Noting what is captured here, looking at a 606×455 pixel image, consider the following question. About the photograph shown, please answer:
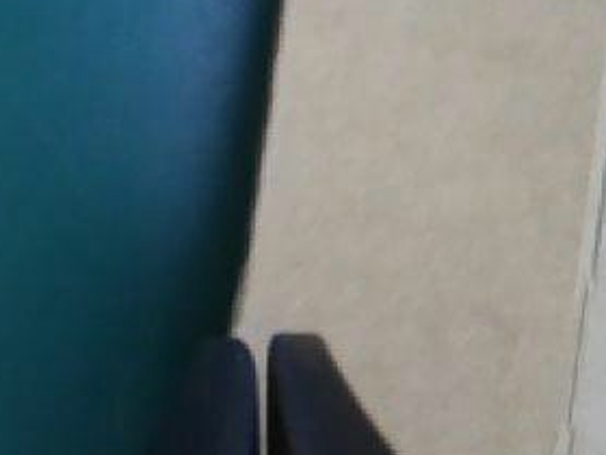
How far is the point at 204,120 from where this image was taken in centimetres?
23.8

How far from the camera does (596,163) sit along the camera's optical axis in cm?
24.9

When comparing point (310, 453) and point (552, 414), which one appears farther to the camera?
point (552, 414)

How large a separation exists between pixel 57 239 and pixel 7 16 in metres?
0.050

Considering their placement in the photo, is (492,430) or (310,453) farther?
(492,430)

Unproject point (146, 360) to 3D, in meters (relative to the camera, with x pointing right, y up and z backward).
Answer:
(-0.035, -0.029, -0.238)

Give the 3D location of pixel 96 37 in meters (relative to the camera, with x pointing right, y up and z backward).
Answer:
(-0.046, 0.042, -0.232)

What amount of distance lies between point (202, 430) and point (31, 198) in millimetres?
147

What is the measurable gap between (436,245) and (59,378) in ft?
0.289

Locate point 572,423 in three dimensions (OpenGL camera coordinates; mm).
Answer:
(60, -43, -249)

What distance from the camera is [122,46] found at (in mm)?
233

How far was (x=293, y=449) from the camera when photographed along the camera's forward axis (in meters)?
0.093

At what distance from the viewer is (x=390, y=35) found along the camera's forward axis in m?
0.245

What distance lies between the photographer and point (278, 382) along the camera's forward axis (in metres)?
0.104

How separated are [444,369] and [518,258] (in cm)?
3.0

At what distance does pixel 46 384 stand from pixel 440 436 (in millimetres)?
87

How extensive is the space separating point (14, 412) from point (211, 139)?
7.3cm

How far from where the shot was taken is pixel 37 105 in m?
0.231

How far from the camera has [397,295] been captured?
242 millimetres

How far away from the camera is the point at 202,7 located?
0.237m

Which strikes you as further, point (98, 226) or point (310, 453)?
point (98, 226)
